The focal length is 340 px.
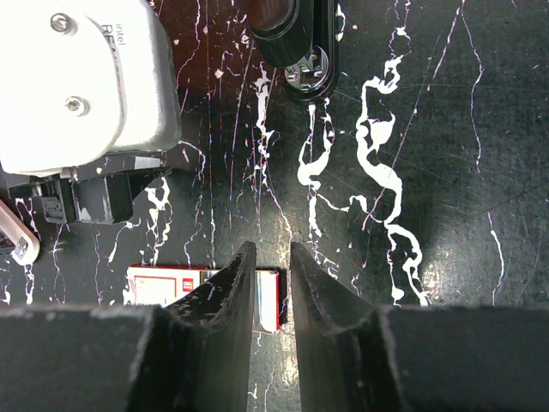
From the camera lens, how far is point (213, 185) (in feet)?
0.810

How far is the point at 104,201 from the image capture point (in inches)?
5.74

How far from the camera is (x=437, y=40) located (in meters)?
0.192

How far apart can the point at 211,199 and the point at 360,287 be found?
121 mm

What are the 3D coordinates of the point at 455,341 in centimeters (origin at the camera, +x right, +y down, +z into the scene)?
(1.7, 1.3, 3.2)

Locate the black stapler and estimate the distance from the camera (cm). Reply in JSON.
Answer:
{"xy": [296, 43], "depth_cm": 16.5}

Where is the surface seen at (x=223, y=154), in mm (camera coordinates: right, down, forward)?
(-39, -40, 244)

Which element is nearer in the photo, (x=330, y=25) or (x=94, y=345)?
(x=94, y=345)

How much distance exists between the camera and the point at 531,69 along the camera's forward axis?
0.575ft

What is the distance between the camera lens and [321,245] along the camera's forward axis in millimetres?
217

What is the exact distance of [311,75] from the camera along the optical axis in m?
0.207

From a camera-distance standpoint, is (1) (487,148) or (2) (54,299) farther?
(2) (54,299)

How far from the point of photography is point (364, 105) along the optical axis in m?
0.207

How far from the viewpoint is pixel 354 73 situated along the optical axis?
0.209 m

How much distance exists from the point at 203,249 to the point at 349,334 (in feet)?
0.716

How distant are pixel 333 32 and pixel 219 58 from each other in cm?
8.5

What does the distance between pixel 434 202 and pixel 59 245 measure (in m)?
0.316

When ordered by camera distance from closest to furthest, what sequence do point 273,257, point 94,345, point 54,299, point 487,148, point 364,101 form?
point 94,345 < point 487,148 < point 364,101 < point 273,257 < point 54,299
